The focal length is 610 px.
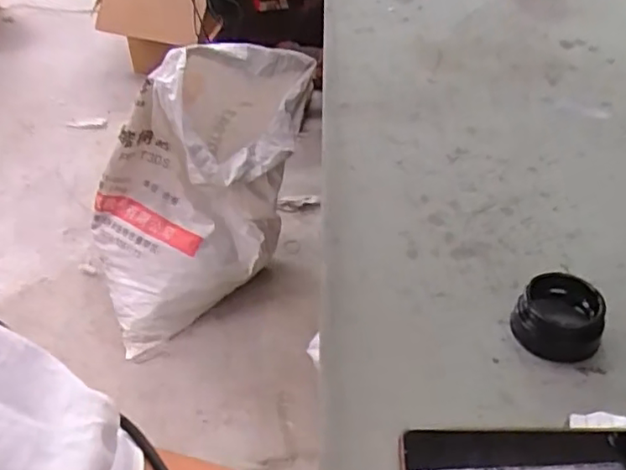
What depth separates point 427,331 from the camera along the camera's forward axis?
1.545 feet

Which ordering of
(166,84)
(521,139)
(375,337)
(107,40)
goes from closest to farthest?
(375,337), (521,139), (166,84), (107,40)

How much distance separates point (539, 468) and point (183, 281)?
1052 mm

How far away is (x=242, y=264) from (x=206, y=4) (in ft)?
3.727

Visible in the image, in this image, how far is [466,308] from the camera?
0.483m

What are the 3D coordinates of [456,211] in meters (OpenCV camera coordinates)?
(0.134, -0.022, 0.573)

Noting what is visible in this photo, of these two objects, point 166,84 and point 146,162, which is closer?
point 166,84

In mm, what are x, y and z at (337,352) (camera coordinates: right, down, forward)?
(19, 88, 459)

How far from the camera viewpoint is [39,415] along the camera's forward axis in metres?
0.227

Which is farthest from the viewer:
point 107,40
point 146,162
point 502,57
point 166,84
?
point 107,40

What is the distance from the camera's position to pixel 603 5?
0.877 metres

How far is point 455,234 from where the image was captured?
0.550 meters

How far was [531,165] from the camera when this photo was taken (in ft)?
2.057

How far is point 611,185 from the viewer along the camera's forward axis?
0.590 meters

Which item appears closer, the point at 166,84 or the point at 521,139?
the point at 521,139

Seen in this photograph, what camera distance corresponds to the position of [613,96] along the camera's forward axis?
702mm

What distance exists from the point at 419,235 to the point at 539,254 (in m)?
0.103

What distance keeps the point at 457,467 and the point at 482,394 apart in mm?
58

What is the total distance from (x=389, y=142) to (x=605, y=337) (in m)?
0.317

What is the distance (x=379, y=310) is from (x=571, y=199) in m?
0.231

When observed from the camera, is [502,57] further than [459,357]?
Yes

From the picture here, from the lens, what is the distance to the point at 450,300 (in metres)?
0.493

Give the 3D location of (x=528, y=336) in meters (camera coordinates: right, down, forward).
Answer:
(0.160, 0.076, 0.455)
